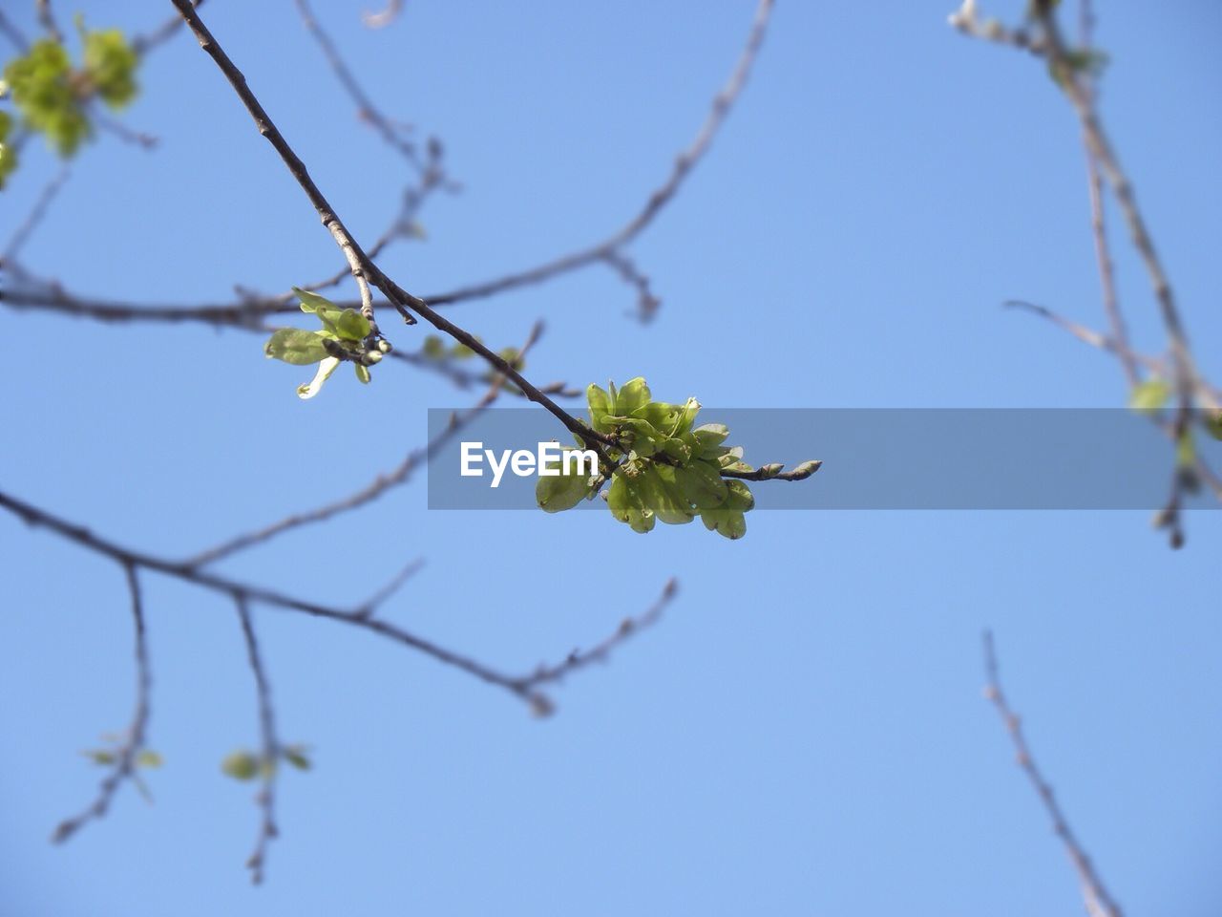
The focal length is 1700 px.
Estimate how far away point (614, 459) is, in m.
0.759
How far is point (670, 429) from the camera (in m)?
0.752
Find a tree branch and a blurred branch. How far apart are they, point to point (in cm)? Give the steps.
Tree branch: at (267, 746), depth: about 53.6 cm
Blurred branch: at (371, 487), depth: about 52.8 cm
Gap across the image: about 8.8 cm
Depth gap = 53.6 - 52.8 = 0.8 cm
Distance = sqrt(gap across the image^2 + depth gap^2) = sqrt(8.8^2 + 0.8^2) = 8.8 cm
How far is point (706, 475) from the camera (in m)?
0.748
